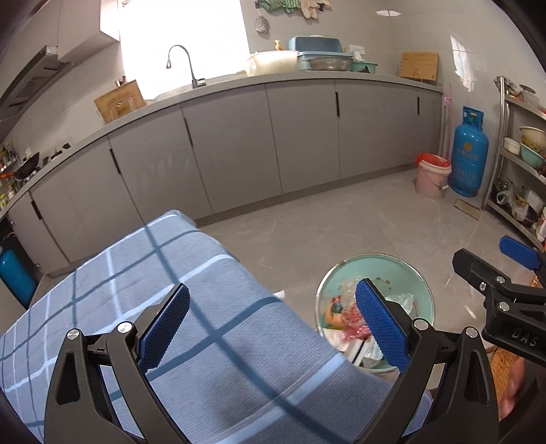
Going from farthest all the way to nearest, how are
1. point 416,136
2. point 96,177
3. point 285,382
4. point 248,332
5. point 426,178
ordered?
point 416,136, point 426,178, point 96,177, point 248,332, point 285,382

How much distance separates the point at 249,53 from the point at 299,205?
119.1cm

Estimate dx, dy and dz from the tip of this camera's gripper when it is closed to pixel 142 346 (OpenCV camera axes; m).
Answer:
(-0.047, 0.011, -0.073)

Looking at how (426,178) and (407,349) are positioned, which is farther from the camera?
(426,178)

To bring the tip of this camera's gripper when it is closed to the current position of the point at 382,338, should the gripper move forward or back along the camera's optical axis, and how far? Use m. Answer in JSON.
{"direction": "back", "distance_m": 0.056}

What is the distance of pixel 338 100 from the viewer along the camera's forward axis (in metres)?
1.017

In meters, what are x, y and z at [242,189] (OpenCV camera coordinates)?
(-0.160, -0.199, 1.176)

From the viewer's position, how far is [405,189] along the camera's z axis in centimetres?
126.9

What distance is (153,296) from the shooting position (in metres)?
0.249

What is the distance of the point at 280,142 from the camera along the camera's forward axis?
1084mm

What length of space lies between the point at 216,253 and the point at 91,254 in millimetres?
1403

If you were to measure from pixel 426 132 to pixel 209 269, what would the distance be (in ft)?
6.374

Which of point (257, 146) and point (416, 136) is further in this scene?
point (416, 136)

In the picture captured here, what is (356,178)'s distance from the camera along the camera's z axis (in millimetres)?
1369

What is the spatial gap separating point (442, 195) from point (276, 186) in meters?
1.152

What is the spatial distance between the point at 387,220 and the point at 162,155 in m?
1.248

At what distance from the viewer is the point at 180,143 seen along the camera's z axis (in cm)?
92.8

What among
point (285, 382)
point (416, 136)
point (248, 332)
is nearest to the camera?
point (285, 382)

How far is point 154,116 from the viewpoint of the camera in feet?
2.657

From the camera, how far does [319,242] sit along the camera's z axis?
100.8 cm

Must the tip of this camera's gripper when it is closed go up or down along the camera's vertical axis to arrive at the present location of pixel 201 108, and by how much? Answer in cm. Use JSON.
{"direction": "up", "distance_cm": 59.1}

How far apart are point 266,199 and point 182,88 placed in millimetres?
1024

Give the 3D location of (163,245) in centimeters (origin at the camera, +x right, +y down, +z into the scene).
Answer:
(-19.0, 3.8, 33.9)

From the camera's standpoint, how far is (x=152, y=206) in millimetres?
1056

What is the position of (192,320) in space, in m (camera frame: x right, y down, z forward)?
(-0.091, 0.113, 0.216)

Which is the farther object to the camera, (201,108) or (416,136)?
(416,136)

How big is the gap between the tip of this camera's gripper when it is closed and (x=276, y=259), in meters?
0.843
